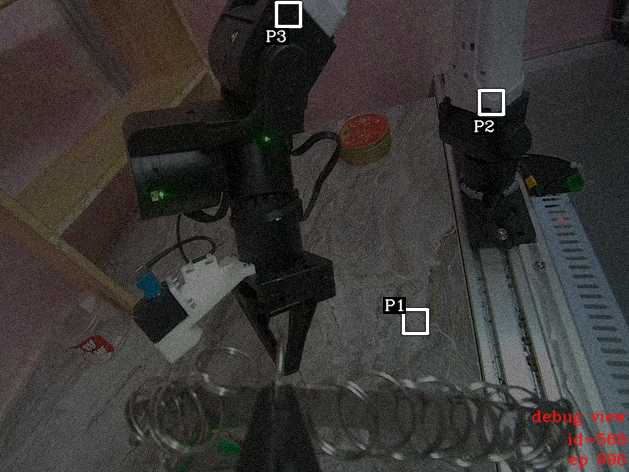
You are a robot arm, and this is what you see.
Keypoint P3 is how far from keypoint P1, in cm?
34.4 centimetres
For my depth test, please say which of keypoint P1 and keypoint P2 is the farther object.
Keypoint P1
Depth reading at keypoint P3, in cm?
19.6 centimetres
